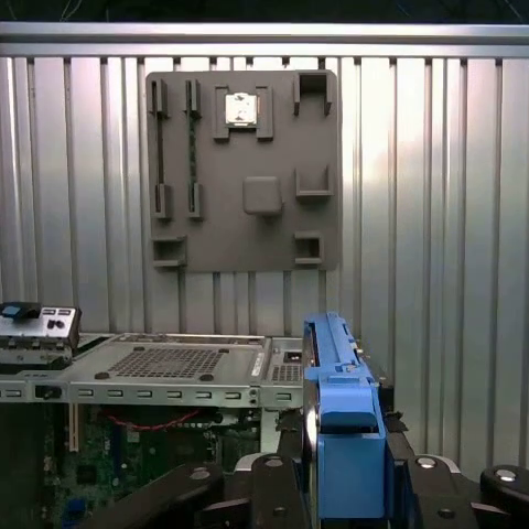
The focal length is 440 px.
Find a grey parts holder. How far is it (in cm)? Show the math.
Pixel: (244, 143)
Edges: (242, 71), (246, 270)
Apparent size = √((246 − 242)² + (270 − 71)²) = 199 px
Real size ≈ 21.5 cm
Distance from the camera = focal length × real size ÷ apparent size = 440 × 21.5 ÷ 199 = 47.5 cm
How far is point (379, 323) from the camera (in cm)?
49.9
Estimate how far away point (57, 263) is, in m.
0.485
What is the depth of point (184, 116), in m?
0.466
